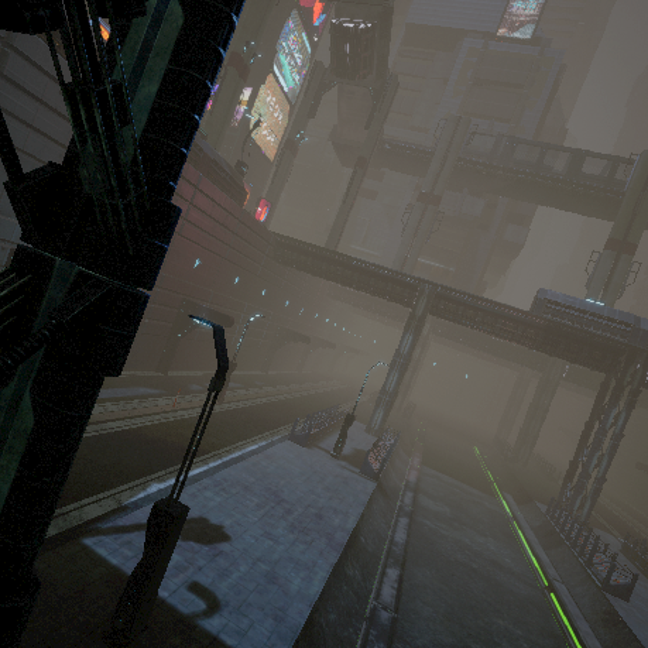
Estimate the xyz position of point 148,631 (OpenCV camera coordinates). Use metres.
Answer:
(-3.19, 5.57, 7.95)

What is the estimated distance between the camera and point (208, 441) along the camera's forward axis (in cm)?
1890

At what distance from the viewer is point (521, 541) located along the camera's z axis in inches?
1044

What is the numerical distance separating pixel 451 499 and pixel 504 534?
12.2ft

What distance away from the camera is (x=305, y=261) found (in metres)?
36.5

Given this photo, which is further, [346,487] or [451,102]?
[451,102]

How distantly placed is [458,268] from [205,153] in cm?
3993

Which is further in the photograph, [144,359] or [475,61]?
[475,61]

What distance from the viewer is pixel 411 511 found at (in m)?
22.0

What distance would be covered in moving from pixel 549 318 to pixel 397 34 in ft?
214

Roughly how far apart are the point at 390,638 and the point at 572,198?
4506cm

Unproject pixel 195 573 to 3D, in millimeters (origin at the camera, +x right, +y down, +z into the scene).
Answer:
(-2959, 5684, 10097)

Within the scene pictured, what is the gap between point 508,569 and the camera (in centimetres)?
2199

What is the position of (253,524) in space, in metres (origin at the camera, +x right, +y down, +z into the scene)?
(-2.18, 6.01, 13.49)

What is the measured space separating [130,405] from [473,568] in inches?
647

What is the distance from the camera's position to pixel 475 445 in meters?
59.5

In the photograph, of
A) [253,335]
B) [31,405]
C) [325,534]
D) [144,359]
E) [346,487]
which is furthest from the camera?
[253,335]

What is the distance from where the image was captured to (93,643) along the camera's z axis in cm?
722

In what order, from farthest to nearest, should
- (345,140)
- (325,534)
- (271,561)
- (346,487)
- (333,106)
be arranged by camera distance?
(333,106) > (345,140) > (346,487) > (325,534) > (271,561)

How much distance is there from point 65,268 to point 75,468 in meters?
11.4

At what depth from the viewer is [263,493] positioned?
1600cm

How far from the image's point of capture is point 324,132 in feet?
241

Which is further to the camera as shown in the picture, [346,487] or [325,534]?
[346,487]
